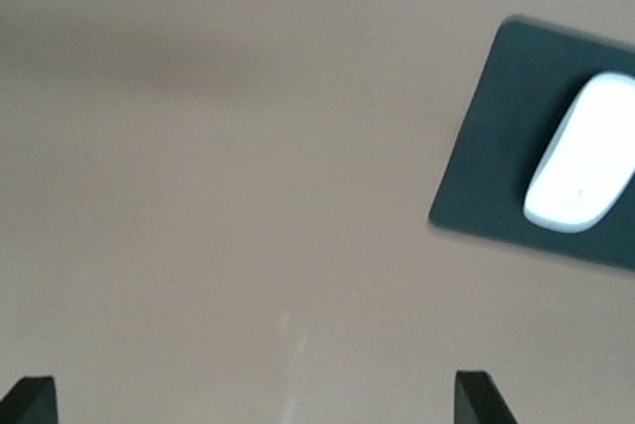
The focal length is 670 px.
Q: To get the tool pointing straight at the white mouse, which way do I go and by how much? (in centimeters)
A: Right 20.2 cm, up 2.9 cm
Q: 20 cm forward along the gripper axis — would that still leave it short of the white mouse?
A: Yep
